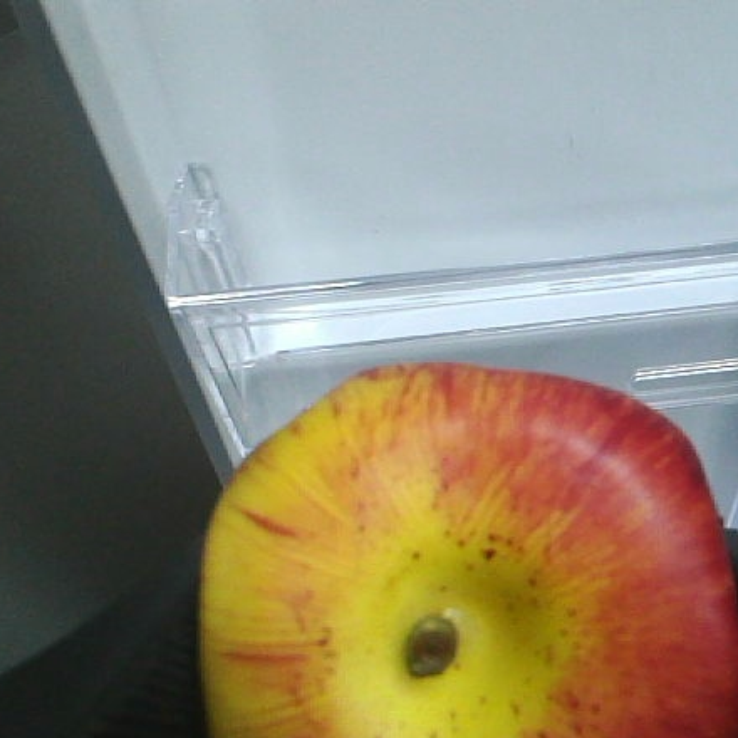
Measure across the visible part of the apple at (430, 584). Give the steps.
Physical size ≈ 6.0 cm
Opposite edges: (202, 584), (733, 584)
Size in the image = 733 − 202 = 531 px
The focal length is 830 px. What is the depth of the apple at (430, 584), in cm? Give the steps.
Distance from the camera = focal length × physical size ÷ size in the image = 830 × 6.0 ÷ 531 = 9.4 cm
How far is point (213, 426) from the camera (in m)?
0.40
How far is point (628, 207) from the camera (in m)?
0.37
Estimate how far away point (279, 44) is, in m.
0.30
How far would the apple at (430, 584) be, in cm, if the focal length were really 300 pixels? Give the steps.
Distance from the camera = focal length × physical size ÷ size in the image = 300 × 6.0 ÷ 531 = 3.4 cm
